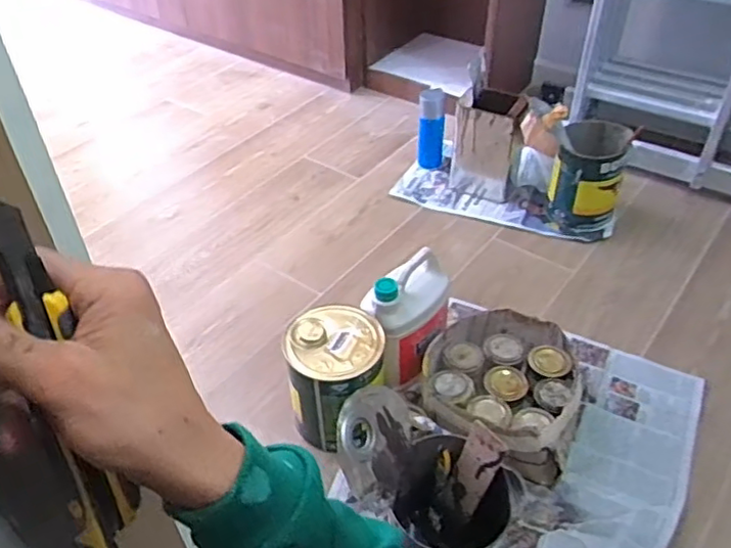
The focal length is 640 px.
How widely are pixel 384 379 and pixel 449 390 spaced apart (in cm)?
11.3

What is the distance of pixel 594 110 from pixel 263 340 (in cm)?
116.1

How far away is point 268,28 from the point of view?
2.184m

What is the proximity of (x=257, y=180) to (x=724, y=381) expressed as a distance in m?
1.209

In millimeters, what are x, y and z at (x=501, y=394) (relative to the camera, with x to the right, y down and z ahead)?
(232, 206, 1114)

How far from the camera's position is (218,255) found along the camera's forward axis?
1.473 meters

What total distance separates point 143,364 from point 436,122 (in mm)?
1464

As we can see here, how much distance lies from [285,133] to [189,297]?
30.40 inches

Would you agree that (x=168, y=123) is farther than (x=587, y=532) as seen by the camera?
Yes

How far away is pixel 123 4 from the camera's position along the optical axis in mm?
2588

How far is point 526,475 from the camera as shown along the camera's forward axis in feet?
3.485

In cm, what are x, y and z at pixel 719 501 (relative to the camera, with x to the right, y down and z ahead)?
(57.2, 36.8, 106.8)

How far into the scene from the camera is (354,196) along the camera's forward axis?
66.02 inches

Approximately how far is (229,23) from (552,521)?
1.971 metres

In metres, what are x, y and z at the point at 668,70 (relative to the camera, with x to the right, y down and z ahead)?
(0.821, -0.555, 1.785)

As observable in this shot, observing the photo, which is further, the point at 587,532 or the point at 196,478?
the point at 587,532

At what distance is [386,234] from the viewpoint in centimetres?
154.6

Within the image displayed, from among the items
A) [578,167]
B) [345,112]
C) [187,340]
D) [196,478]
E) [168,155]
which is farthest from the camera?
[345,112]

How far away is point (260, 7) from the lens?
2142 millimetres

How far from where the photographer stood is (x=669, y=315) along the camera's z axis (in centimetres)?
141.5

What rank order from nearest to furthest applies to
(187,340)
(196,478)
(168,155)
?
1. (196,478)
2. (187,340)
3. (168,155)

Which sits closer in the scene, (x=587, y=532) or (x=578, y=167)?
(x=587, y=532)

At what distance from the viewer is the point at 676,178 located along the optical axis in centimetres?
169.4
